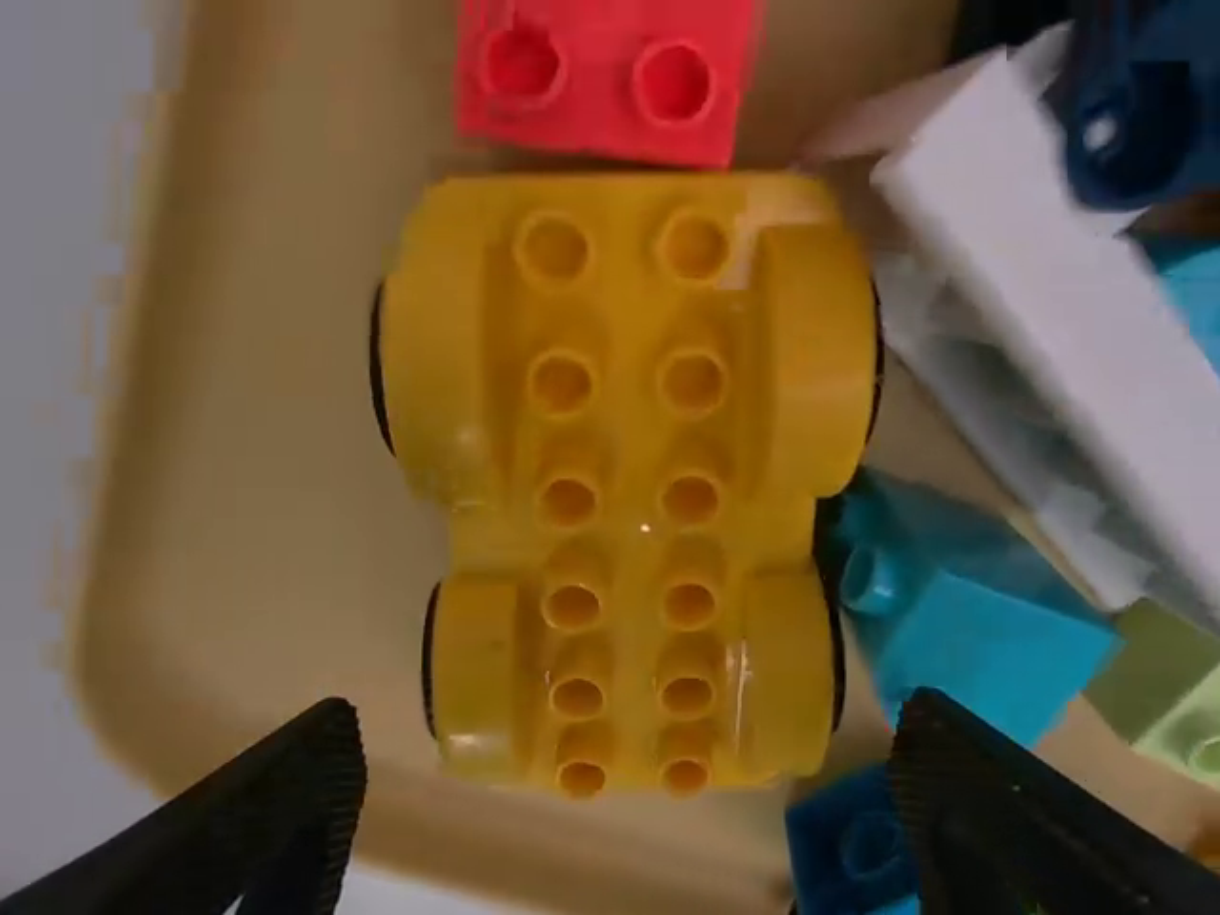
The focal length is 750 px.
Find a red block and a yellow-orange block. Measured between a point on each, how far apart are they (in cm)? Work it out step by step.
Red block: pixel (607, 77), depth ≈ 8.5 cm
Yellow-orange block: pixel (630, 361), depth ≈ 8.7 cm
Difference in the image plane ≈ 3.3 cm
Depth difference = 8.7 - 8.5 = 0.2 cm
Total distance = sqrt(difference in the image plane^2 + depth difference^2) = sqrt(3.3^2 + 0.2^2) = 3.3 cm
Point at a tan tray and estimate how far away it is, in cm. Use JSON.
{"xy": [269, 561], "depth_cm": 13.3}
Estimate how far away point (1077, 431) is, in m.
0.081
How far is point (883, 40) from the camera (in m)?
0.100
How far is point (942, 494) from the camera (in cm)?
12.2
